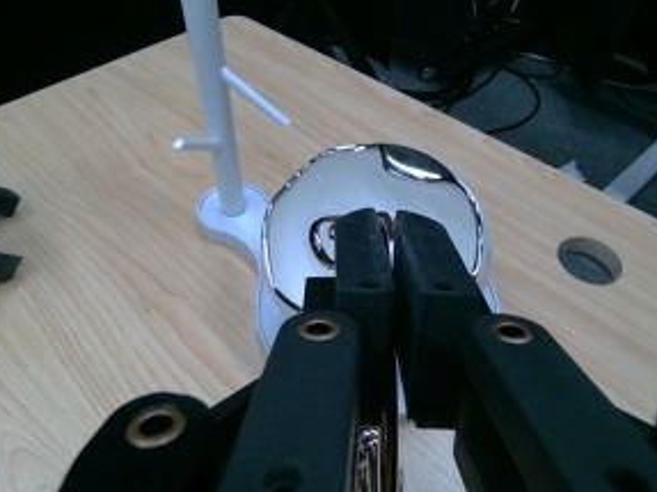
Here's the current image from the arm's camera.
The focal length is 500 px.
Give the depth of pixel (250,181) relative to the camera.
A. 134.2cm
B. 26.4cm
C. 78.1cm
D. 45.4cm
D
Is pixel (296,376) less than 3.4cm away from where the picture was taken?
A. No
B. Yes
A
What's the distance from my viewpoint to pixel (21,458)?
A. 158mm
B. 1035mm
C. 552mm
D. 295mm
D
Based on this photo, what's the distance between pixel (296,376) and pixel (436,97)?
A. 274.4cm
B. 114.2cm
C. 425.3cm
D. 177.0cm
D
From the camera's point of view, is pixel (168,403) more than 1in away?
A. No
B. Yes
B
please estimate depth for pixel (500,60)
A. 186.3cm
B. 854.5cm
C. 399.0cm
A
